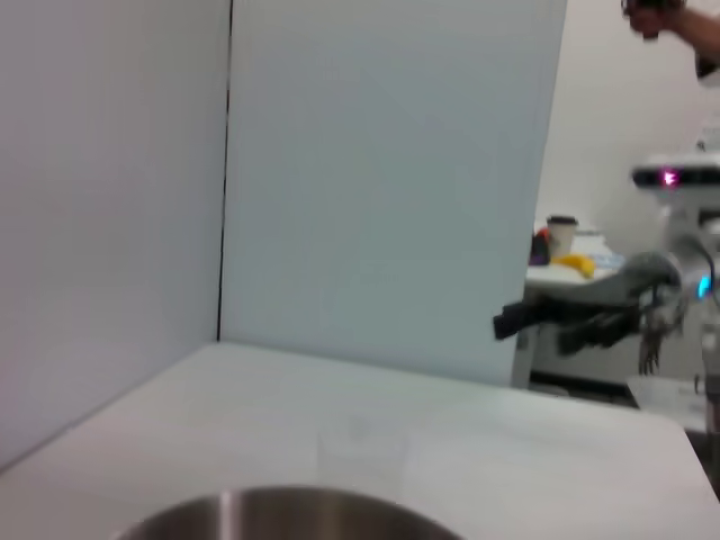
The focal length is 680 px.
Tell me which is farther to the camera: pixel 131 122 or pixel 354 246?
pixel 354 246

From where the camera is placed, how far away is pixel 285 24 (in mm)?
853

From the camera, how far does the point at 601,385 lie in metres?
2.789

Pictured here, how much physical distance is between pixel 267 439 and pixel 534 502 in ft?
0.843

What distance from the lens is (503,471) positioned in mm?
648

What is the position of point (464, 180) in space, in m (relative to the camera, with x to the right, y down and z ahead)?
(0.134, -0.112, 0.827)

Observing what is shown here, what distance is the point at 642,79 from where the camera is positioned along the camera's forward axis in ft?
8.217

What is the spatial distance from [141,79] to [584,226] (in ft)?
7.334

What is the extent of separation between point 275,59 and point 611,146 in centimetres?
201.0

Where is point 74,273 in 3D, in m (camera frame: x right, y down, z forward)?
(-0.260, 0.001, 0.647)

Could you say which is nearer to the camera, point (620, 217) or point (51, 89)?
point (51, 89)

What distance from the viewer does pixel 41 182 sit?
23.14 inches

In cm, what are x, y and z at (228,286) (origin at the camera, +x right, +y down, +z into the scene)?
(-17.1, 1.8, 94.7)

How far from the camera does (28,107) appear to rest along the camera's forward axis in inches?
22.11

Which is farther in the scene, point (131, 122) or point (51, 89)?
point (131, 122)

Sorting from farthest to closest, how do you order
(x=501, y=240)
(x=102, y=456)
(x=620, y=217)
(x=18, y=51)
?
(x=620, y=217), (x=501, y=240), (x=102, y=456), (x=18, y=51)

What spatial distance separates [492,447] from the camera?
2.288 ft

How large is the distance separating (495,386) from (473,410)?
0.088 m

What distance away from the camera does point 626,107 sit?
2.533m

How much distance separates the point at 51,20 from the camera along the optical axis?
572 mm

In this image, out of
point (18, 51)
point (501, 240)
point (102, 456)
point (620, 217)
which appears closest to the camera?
point (18, 51)

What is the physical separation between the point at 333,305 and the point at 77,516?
1.458 feet

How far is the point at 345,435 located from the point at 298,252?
29.3cm
